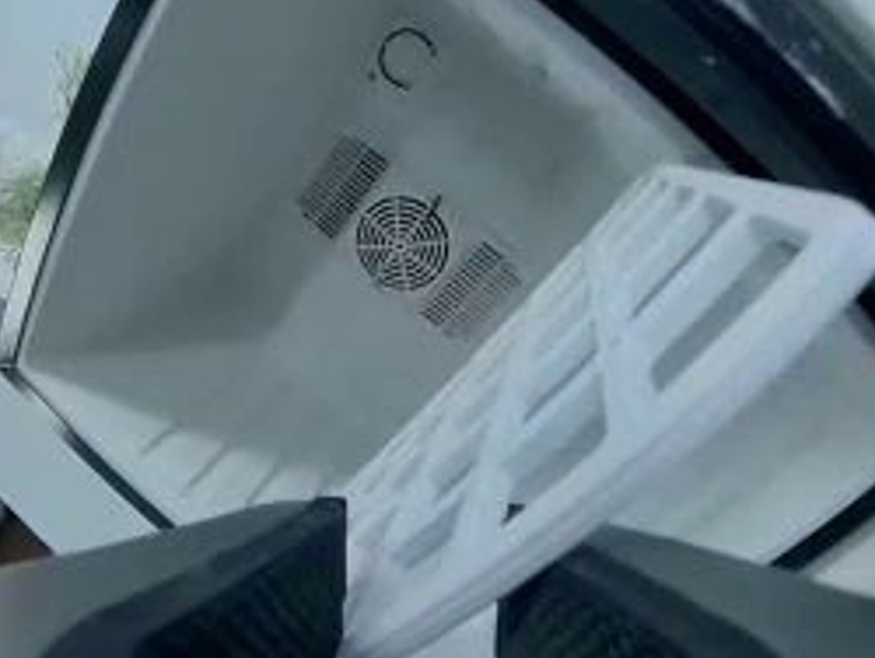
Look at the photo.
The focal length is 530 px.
Input: Any idea how wide the round fan grille is?
A) 24.7 centimetres
B) 16.7 centimetres
C) 7.7 centimetres
D) 11.4 centimetres
Output: C)
Input: What is the distance between the camera and the round fan grille?
A) 24.5 centimetres
B) 43.2 centimetres
Output: B)
